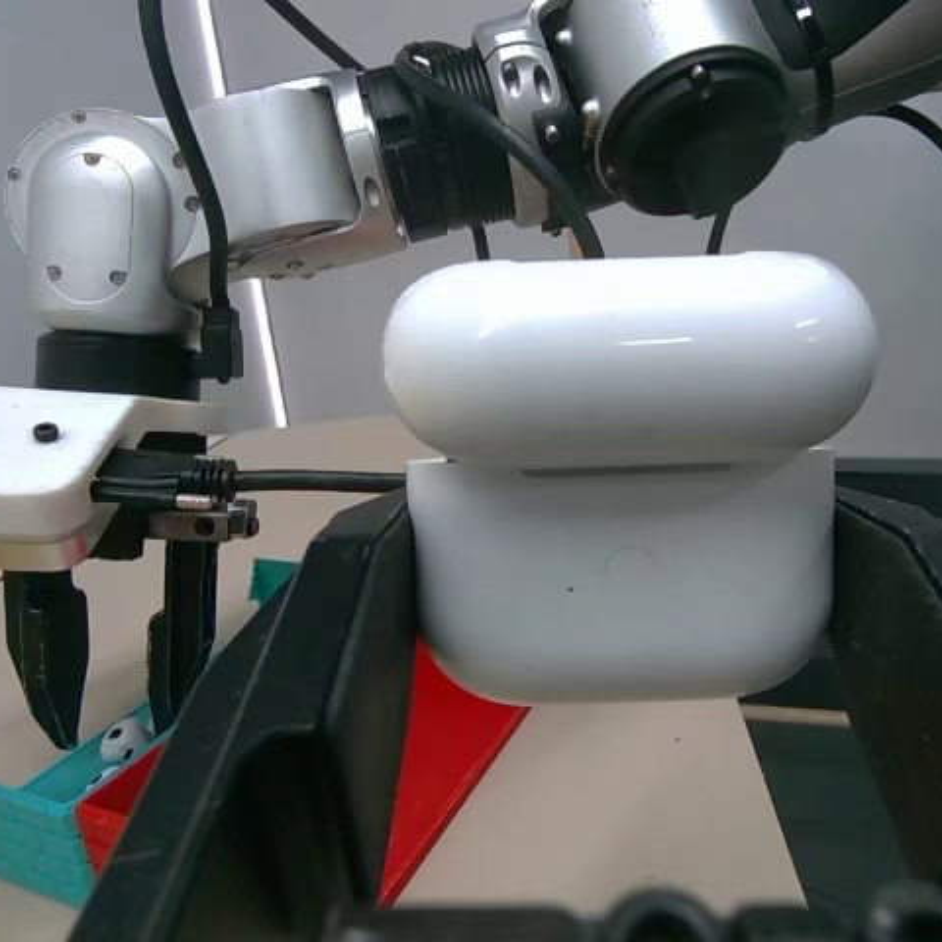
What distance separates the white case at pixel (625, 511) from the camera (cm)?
8.4 centimeters.
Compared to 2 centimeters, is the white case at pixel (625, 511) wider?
Yes.
